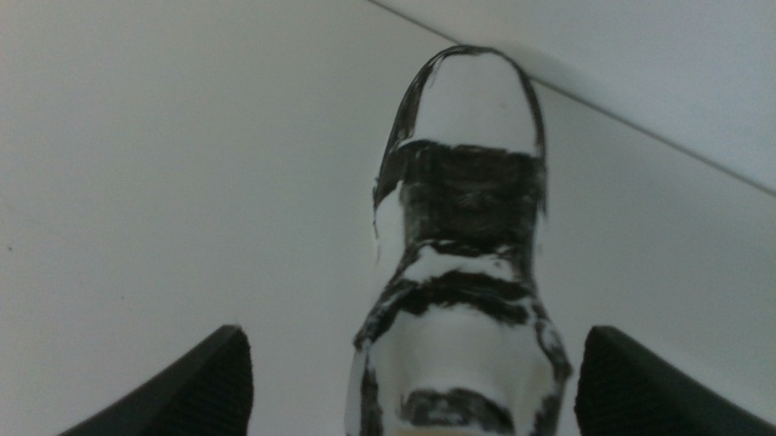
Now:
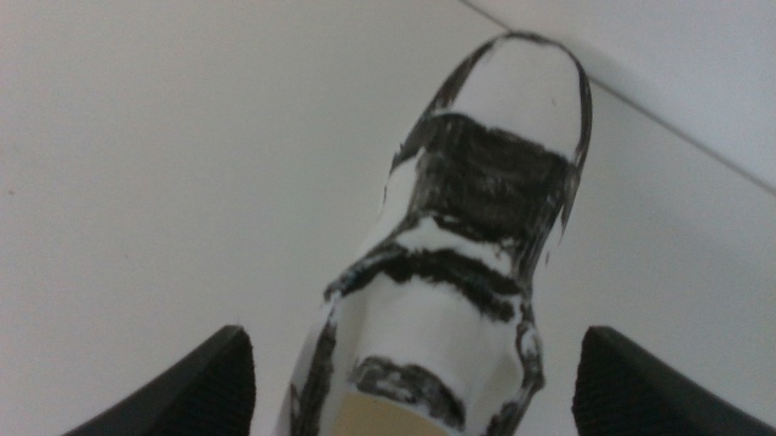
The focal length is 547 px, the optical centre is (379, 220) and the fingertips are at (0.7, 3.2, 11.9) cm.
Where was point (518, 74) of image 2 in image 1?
[464, 89]
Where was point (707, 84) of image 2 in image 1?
[641, 72]
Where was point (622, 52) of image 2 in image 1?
[557, 50]
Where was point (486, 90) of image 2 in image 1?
[440, 111]
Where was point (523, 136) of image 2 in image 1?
[485, 145]
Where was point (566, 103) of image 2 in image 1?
[515, 104]
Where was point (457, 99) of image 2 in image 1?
[417, 127]
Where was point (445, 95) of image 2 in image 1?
[404, 125]
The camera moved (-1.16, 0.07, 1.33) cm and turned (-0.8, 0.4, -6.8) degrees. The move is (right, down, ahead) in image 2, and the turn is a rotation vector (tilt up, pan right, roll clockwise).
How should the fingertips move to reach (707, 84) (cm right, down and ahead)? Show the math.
Same point in image 1: (641, 72)
Lens distortion: small
Without the rotation = (641, 72) rotated by (0.8, -0.4, 6.8) degrees = (653, 96)
Shift in x = 653 - 707 = -54 px
Pixels from centre = 653 - 379 = 274 px
Depth = (focal length × move right - pixels from centre × move ahead) / shift = (547 × (-1.16) - 274 × 1.33) / (-54) = (-634.52 - 364.42) / (-54) = -998.94 / (-54) = 18.5 cm
Right of the camera = (x - centre x) × depth / focal length = (707 - 379) × 18.5 / 547 = 11.1 cm
Down from the camera = (y - centre y) × depth / focal length = (84 - 220) × 18.5 / 547 = -4.6 cm
Offset = (right, down, depth) - fingertips = (11.1, -4.6, 18.5) - (0.7, 3.2, 11.9) = (10.4, -7.8, 6.6) cm
Between the fingers? no
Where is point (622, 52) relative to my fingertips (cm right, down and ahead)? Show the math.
Same point in image 1: (557, 50)
Lens distortion: small
Without the rotation = (557, 50) rotated by (0.8, -0.4, 6.8) degrees = (573, 64)
Shift in x = 573 - 622 = -49 px
Pixels from centre = 573 - 379 = 194 px
Depth = (focal length × move right - pixels from centre × move ahead) / shift = (547 × (-1.16) - 194 × 1.33) / (-49) = (-634.52 - 258.02) / (-49) = -892.54 / (-49) = 18.2 cm
Right of the camera = (x - centre x) × depth / focal length = (622 - 379) × 18.2 / 547 = 8.1 cm
Down from the camera = (y - centre y) × depth / focal length = (52 - 220) × 18.2 / 547 = -5.6 cm
Offset = (right, down, depth) - fingertips = (8.1, -5.6, 18.2) - (0.7, 3.2, 11.9) = (7.4, -8.8, 6.3) cm
Between the fingers? no
